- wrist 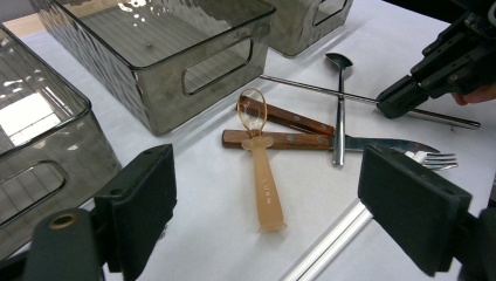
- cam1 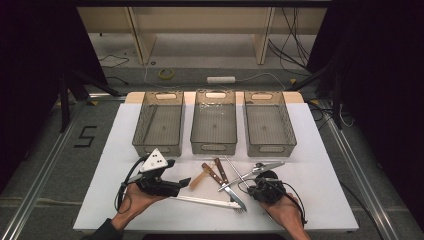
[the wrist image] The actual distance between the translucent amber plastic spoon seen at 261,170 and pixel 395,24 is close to 0.38 m.
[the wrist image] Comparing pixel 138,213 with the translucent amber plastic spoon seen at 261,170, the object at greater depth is the translucent amber plastic spoon seen at 261,170.
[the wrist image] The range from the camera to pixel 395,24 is 0.41 m.
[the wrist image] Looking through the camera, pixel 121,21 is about 0.35 m away.
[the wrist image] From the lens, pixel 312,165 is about 0.23 m away.
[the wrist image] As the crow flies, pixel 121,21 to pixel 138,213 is 0.37 m.
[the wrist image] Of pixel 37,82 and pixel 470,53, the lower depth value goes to pixel 470,53.
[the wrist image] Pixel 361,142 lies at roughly 0.24 m from the camera.
